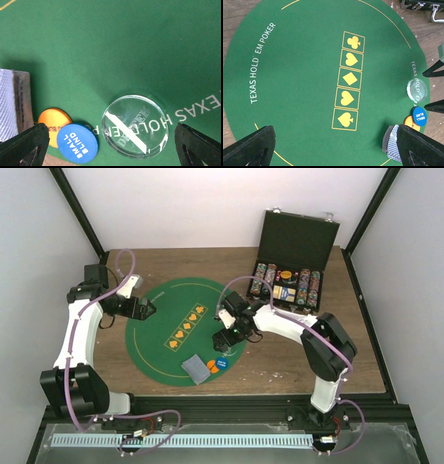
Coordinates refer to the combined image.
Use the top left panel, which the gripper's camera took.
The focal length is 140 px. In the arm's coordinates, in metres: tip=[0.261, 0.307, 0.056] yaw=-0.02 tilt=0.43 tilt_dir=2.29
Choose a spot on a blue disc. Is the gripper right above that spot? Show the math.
Blue disc: pixel (77, 146)
Where the gripper would land: (123, 113)
Offset right in the image ≈ -0.050 m
Offset up in the image ≈ -0.042 m
Image right, in the arm's axes = (cos(yaw), sin(yaw)) = (cos(-0.02), sin(-0.02)) = (1.000, -0.020)
Image up, in the arm's axes = (-sin(yaw), cos(yaw)) = (0.020, 1.000)
Move = offset right × image right + offset up × image up = -0.050 × (1.000, -0.020) + (-0.042) × (0.020, 1.000) = (-0.051, -0.041) m
Goal = tip + move = (0.261, 0.307) + (-0.051, -0.041) = (0.210, 0.266) m
Distance to move = √((-0.051)² + (-0.041)²) = 0.065 m
Lined up (within 0.02 m)? 0.065 ≥ 0.02, so no
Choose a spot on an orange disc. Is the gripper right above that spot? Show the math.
Orange disc: pixel (51, 123)
Where the gripper would land: (123, 113)
Offset right in the image ≈ -0.086 m
Offset up in the image ≈ -0.021 m
Image right, in the arm's axes = (cos(yaw), sin(yaw)) = (cos(-0.02), sin(-0.02)) = (1.000, -0.020)
Image up, in the arm's axes = (-sin(yaw), cos(yaw)) = (0.020, 1.000)
Move = offset right × image right + offset up × image up = -0.086 × (1.000, -0.020) + (-0.021) × (0.020, 1.000) = (-0.086, -0.019) m
Goal = tip + move = (0.261, 0.307) + (-0.086, -0.019) = (0.175, 0.288) m
Distance to move = √((-0.086)² + (-0.019)²) = 0.088 m
Lined up (within 0.02 m)? 0.088 ≥ 0.02, so no
